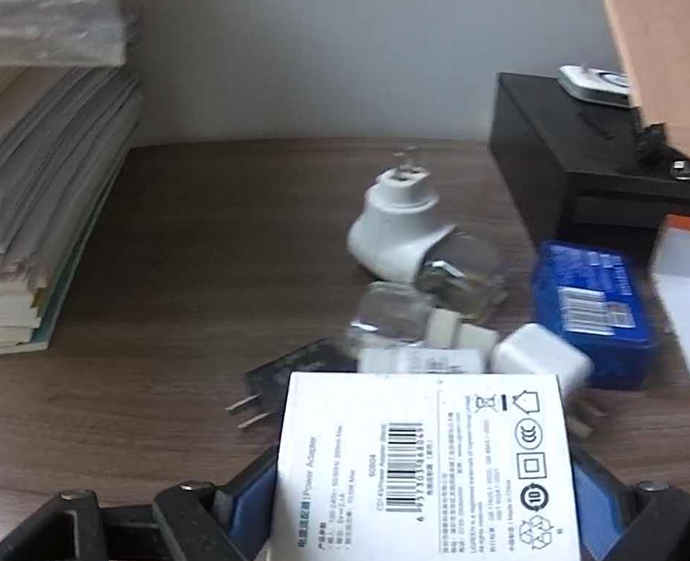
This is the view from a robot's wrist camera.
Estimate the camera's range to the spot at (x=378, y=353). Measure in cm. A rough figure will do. 26
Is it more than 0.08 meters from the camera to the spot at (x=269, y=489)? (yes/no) yes
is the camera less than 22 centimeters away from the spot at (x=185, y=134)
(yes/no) no
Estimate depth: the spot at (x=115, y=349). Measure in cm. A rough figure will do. 30
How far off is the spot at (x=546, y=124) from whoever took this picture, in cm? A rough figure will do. 36
